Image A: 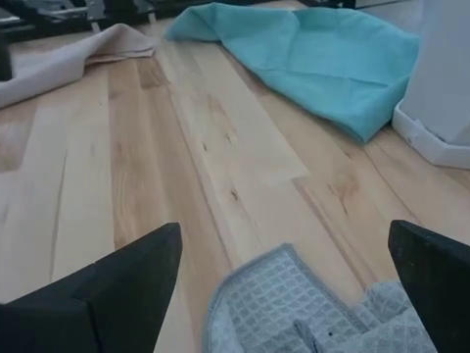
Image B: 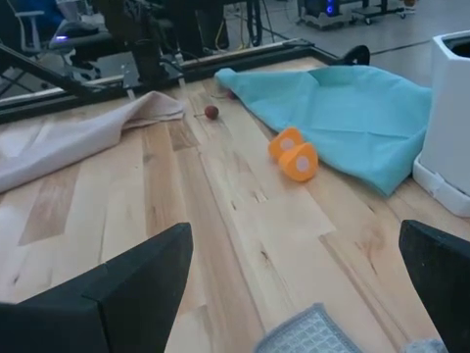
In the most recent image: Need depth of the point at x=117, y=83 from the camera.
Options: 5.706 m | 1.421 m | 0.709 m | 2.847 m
0.709 m
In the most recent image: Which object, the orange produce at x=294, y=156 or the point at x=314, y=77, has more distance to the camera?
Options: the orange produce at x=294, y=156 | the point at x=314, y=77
the point at x=314, y=77
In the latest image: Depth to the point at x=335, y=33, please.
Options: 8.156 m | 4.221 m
4.221 m
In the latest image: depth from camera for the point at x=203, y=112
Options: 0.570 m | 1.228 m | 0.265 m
0.570 m
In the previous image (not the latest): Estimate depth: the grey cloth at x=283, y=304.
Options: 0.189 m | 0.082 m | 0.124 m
0.189 m
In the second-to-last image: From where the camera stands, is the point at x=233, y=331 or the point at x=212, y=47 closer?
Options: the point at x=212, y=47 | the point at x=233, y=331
the point at x=233, y=331
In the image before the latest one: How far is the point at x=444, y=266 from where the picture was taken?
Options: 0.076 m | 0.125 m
0.076 m
